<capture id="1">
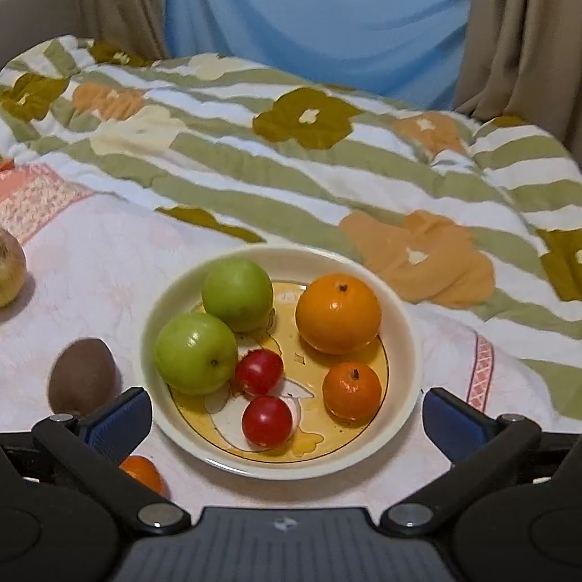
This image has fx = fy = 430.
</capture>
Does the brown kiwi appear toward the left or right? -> Left.
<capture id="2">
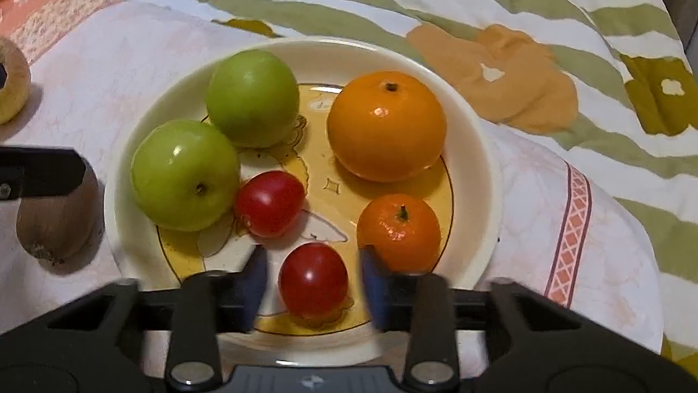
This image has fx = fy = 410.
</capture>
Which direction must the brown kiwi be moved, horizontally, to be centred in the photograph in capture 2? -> Right.
